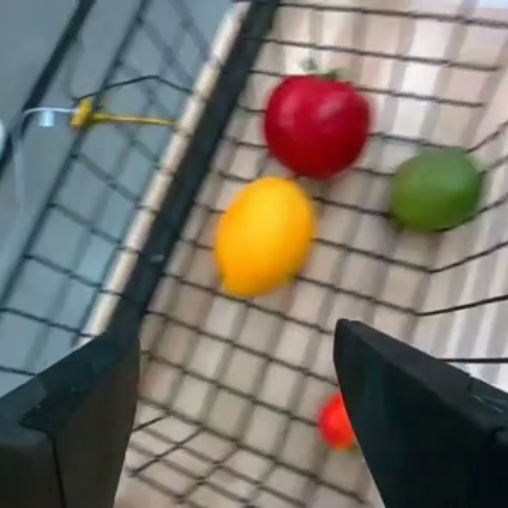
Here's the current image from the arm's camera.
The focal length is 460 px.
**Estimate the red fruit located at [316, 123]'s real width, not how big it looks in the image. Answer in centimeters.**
Approximately 6 cm.

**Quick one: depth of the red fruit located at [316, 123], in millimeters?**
265 mm.

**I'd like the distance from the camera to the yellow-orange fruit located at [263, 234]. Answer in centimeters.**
The depth is 26 cm.

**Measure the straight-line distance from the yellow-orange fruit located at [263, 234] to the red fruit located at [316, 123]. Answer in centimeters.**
Around 7 cm.

